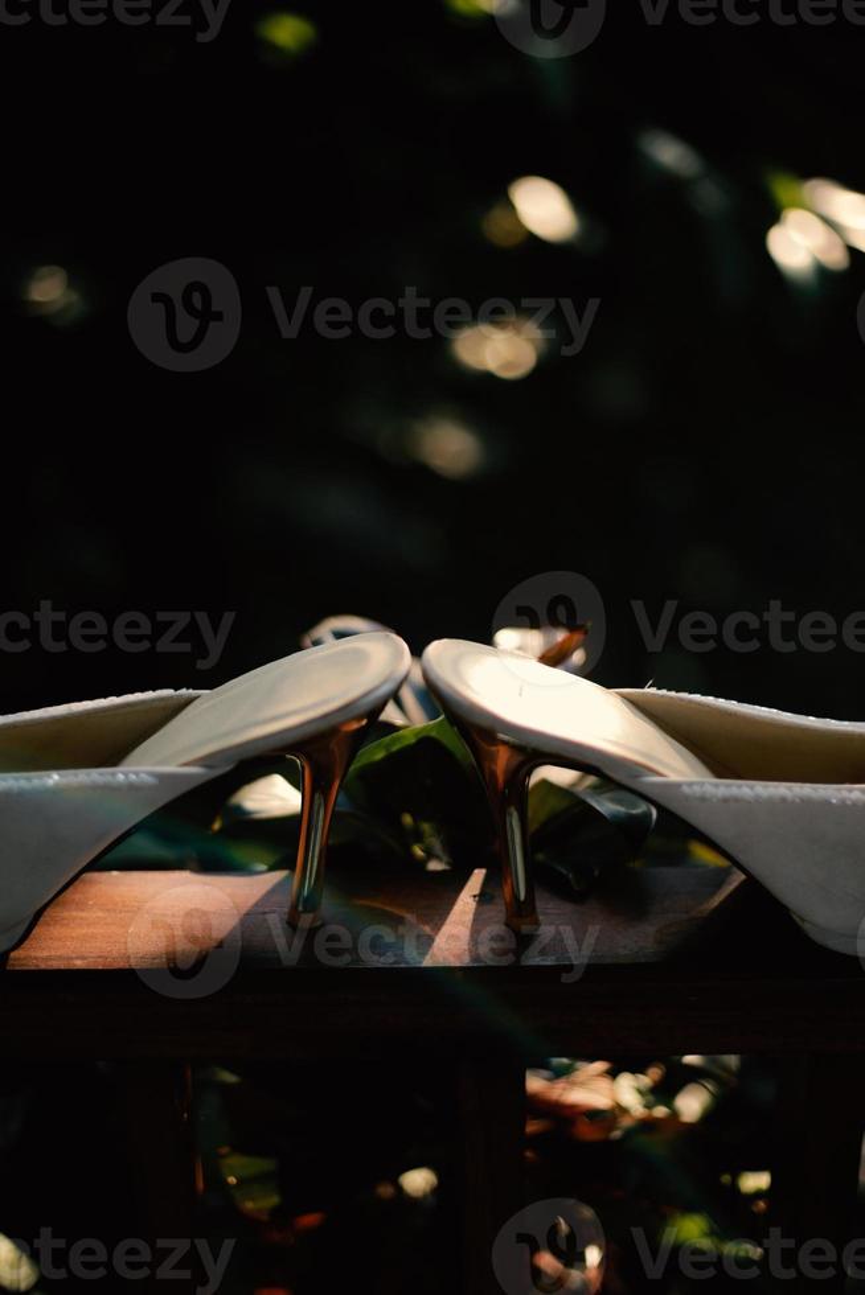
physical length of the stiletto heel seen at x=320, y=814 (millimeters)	71
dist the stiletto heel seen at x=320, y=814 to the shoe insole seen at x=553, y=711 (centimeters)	8.9
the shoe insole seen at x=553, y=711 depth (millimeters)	529
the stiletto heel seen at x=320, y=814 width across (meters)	0.010
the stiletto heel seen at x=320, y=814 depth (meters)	0.548
